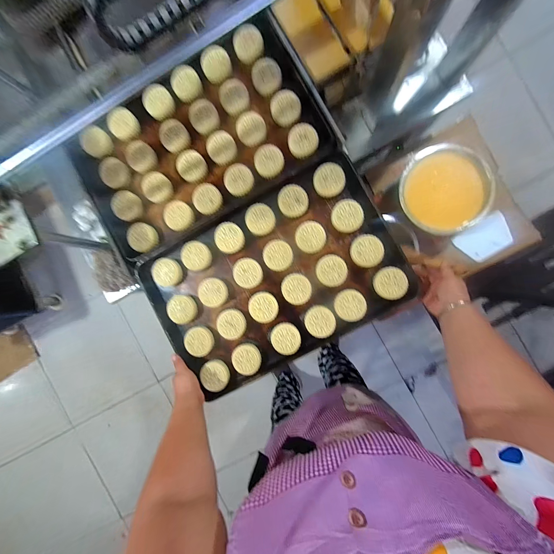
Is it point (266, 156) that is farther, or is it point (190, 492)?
point (266, 156)

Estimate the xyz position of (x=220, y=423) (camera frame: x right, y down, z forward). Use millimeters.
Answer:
(-342, 887, 1438)

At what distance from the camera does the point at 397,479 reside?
244mm

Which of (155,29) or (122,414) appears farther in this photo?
(122,414)

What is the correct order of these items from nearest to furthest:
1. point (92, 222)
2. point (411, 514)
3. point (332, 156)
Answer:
point (411, 514), point (332, 156), point (92, 222)

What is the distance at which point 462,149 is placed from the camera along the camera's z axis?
61.9 centimetres

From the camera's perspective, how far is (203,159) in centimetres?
60.2

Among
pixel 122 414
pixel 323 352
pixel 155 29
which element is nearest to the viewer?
pixel 155 29

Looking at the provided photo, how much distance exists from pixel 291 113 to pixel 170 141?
312mm

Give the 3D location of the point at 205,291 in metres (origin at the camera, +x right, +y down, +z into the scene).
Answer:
(-0.176, 0.036, 0.588)

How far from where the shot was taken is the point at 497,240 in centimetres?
68.0

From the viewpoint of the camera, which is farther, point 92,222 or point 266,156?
point 92,222

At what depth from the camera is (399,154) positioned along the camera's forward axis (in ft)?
2.43

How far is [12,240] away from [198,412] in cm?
48.2

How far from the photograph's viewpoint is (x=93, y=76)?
1.430 feet

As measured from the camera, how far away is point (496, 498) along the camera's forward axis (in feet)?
0.69

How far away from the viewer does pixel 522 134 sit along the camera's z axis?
1208mm

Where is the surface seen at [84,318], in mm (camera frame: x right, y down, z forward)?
(-1148, 249, 1417)

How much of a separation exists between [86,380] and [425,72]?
2058 millimetres

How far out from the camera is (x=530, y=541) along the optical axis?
16.8 centimetres

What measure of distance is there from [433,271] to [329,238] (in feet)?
0.87

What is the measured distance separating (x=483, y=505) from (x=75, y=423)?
1.89 m

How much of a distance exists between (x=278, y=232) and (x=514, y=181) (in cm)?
156.3
